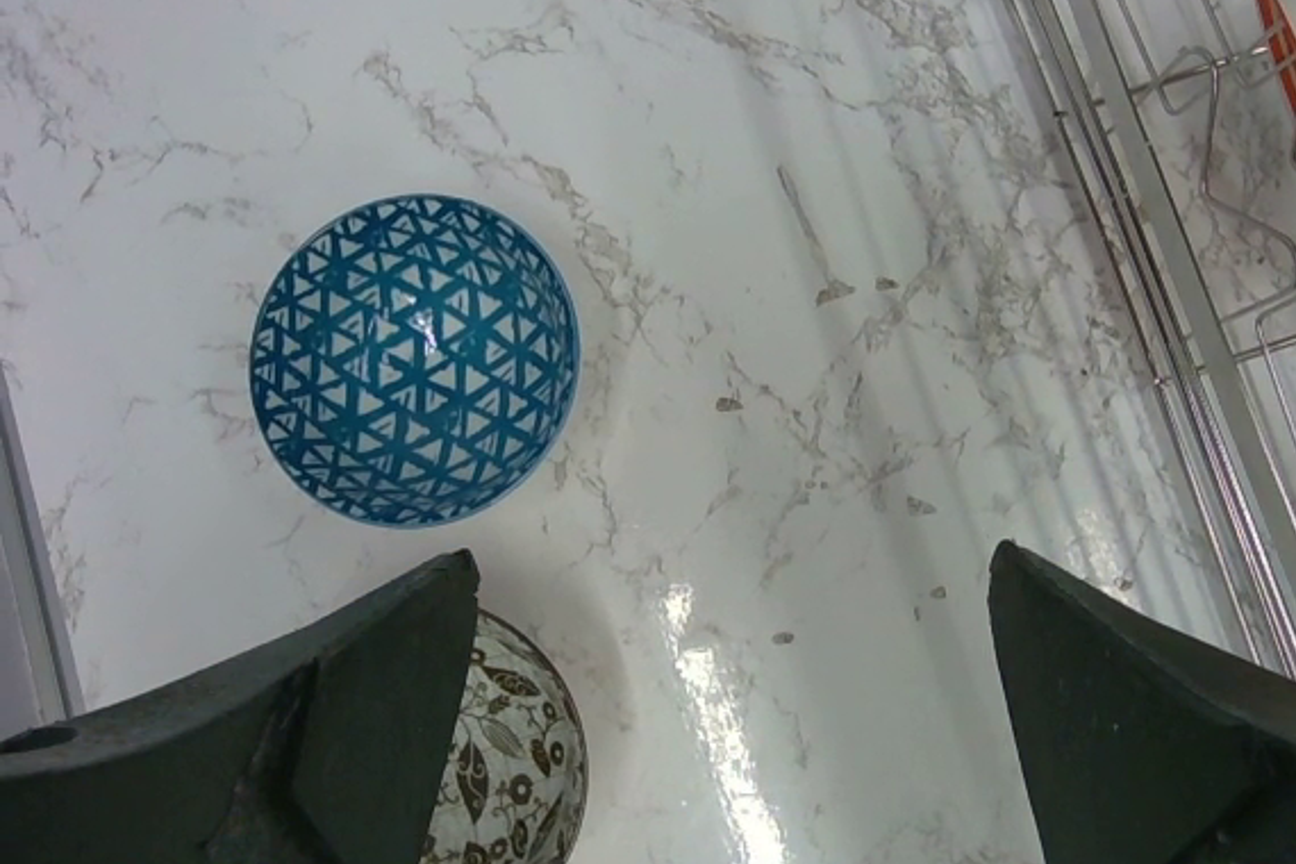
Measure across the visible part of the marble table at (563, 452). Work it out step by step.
Real span ≈ 47.2 cm
Edge pixels: (26, 452), (1174, 452)
Span in the image = 1174 − 26 = 1148 px
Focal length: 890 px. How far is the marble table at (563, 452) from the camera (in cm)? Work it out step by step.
Depth = focal length × real span / span in the image = 890 × 47.2 / 1148 = 36.6 cm
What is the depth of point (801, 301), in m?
0.36
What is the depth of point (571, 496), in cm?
35.7
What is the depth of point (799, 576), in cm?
34.9
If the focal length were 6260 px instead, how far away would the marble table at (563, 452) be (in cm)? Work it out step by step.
Depth = focal length × real span / span in the image = 6260 × 47.2 / 1148 = 257.4 cm
